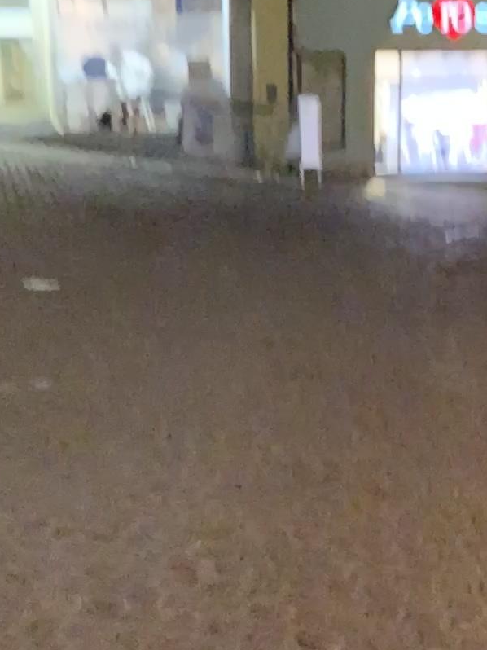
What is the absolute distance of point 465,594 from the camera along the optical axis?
3.21 metres

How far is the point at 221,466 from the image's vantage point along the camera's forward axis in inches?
163

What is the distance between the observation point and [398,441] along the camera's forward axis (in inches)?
177

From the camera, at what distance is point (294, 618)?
3029mm

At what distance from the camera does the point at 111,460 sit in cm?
415
